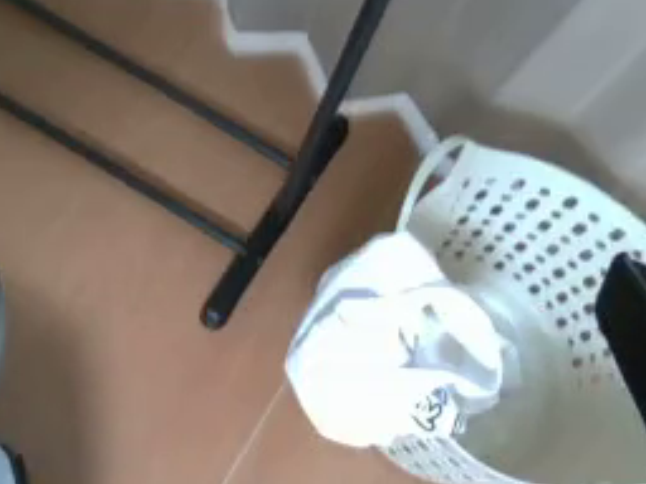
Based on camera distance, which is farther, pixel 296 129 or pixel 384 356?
pixel 296 129

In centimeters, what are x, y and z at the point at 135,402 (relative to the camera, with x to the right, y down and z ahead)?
(-27.1, 23.0, 113.5)

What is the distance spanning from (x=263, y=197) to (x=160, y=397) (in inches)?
14.08

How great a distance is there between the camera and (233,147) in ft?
4.319

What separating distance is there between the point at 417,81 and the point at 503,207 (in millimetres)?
337

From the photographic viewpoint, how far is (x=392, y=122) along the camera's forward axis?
4.628ft

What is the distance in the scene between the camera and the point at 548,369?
126.3 cm

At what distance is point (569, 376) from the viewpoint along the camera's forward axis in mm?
1241

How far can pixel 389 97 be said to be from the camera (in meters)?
1.401

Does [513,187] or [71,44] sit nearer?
[513,187]

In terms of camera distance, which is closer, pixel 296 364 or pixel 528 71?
pixel 296 364

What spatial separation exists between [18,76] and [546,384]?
94.8cm

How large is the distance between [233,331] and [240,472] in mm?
210

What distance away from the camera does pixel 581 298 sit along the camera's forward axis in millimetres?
1186

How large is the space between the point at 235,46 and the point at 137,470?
2.337ft

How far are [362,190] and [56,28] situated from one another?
55.4 centimetres

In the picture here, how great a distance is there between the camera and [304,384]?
3.039 feet

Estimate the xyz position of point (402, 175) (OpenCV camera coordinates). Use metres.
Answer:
(0.127, -0.107, 1.378)

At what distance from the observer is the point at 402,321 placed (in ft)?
2.933

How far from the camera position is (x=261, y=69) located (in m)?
1.383

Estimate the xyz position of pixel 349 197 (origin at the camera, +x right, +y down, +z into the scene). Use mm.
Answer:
(39, -69, 1339)
